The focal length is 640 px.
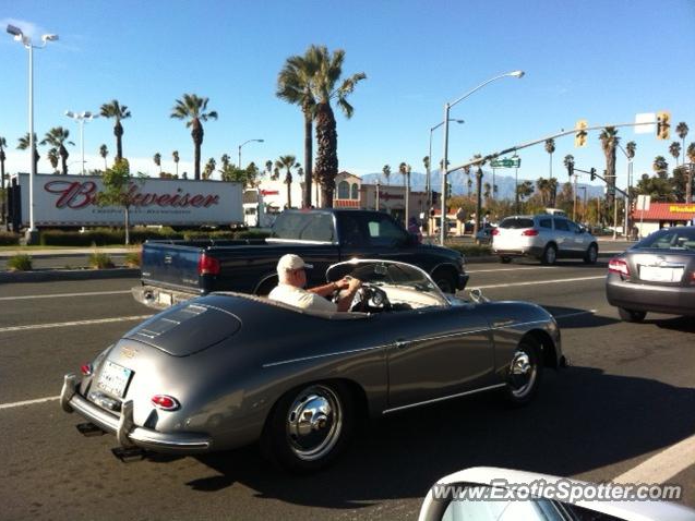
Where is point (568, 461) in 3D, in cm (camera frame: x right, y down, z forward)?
(148, 134, 427)

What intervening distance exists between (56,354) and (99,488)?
373cm

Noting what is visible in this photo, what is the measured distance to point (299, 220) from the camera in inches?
393

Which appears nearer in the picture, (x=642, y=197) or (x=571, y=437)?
(x=571, y=437)

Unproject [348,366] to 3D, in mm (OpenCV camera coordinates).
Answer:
(7, 659, 3971)

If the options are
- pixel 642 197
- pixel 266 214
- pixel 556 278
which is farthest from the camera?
pixel 266 214

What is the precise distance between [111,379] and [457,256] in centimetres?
776

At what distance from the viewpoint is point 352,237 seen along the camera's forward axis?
31.2ft

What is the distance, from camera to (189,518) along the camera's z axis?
133 inches

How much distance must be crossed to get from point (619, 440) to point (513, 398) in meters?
0.89

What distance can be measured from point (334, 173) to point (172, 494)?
94.9 feet

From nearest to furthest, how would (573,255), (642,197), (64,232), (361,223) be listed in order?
1. (361,223)
2. (573,255)
3. (64,232)
4. (642,197)

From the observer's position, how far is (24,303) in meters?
11.2

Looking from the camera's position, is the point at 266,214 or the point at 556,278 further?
the point at 266,214

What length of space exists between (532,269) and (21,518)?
61.3 ft

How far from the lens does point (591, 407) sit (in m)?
5.52

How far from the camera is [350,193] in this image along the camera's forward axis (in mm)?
74938

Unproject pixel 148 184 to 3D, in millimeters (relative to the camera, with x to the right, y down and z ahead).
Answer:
(-11878, -4536, 38334)

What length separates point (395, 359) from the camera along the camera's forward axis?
426cm

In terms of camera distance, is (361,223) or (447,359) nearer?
(447,359)

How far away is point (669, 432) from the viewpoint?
493 cm

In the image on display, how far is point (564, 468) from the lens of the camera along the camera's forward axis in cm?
417

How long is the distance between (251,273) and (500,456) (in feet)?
14.4
